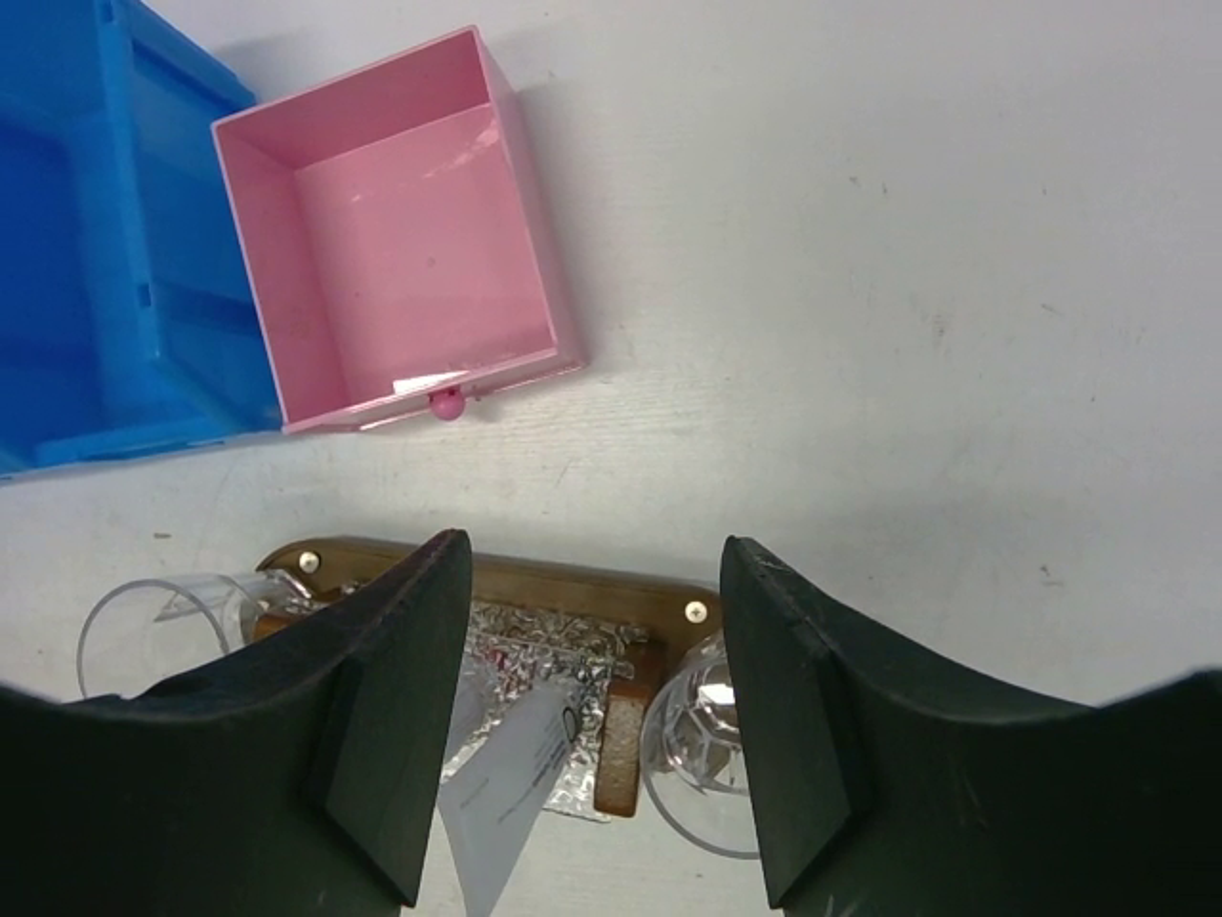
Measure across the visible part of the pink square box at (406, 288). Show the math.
Actual size ≈ 17.7 cm
Edges: (353, 76), (439, 415)
Apparent size = √((439 − 353)² + (415 − 76)²) = 350 px
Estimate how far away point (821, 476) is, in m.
0.406
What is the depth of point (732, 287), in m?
0.412
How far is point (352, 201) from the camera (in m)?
0.444
